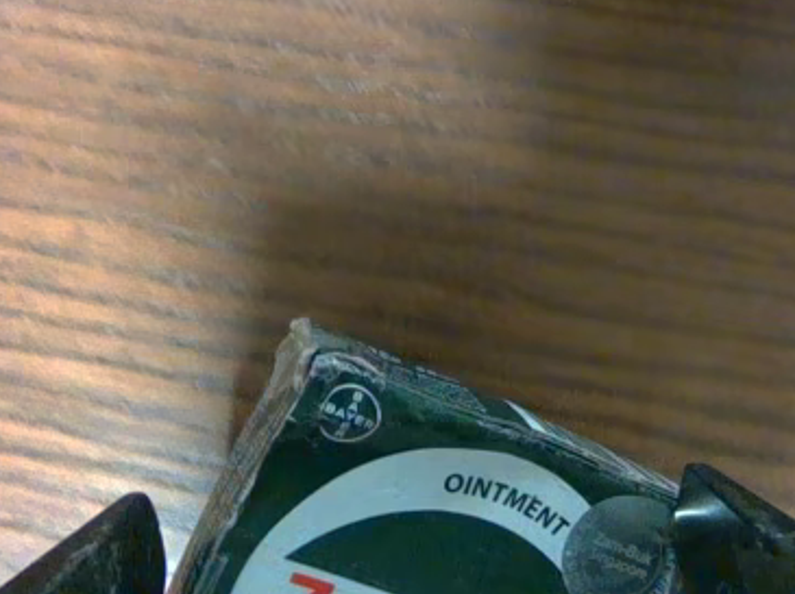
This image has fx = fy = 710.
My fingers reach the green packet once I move 0 centimetres to the right, 1 centimetre up and 1 centimetre back.
